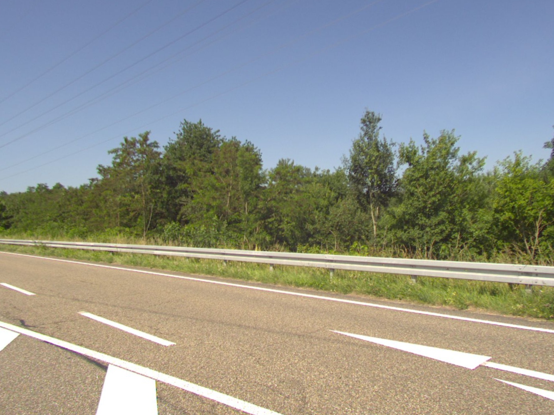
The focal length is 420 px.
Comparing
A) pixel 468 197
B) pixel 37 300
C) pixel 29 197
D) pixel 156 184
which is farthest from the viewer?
pixel 29 197

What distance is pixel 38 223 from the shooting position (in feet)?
154

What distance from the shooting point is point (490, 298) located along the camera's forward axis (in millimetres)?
6993

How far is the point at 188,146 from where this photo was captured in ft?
128

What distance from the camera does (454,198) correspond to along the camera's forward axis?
14880 millimetres

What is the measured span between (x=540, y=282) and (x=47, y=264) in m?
18.3

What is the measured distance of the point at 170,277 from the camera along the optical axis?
40.1 ft

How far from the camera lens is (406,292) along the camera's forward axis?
789 centimetres

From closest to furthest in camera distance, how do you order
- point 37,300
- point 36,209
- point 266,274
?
point 37,300
point 266,274
point 36,209

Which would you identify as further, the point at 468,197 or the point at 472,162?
the point at 468,197

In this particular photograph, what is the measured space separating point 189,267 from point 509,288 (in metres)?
8.86

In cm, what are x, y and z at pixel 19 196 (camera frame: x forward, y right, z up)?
(6184, -3844, 168)

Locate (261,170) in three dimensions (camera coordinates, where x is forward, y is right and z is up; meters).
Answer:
(21.95, -0.84, 1.90)

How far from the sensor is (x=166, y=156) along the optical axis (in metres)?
33.9

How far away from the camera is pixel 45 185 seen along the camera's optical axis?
5656 centimetres

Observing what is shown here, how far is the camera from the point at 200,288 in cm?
1002

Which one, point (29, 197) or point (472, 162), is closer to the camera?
point (472, 162)

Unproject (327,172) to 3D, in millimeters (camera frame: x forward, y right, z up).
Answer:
(37585, 4568, 3069)

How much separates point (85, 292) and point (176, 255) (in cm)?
450

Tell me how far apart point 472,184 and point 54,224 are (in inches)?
1565

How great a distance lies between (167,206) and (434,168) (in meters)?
29.2

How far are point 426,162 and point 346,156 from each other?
302 cm

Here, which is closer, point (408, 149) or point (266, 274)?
point (266, 274)
